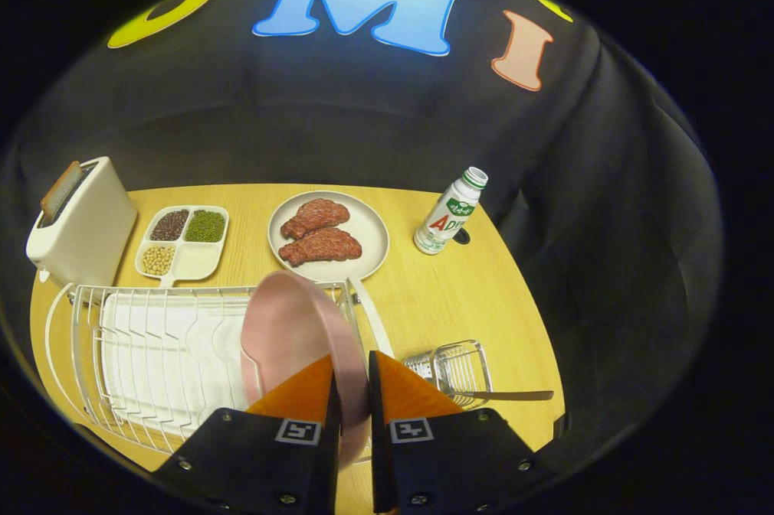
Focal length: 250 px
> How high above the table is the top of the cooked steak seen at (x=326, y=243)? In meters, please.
0.022 m
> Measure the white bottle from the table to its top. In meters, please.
0.191 m
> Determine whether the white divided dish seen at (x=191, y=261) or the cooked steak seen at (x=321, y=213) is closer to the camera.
The white divided dish
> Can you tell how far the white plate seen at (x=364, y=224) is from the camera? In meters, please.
0.453 m
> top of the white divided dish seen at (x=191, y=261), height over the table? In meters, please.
0.019 m
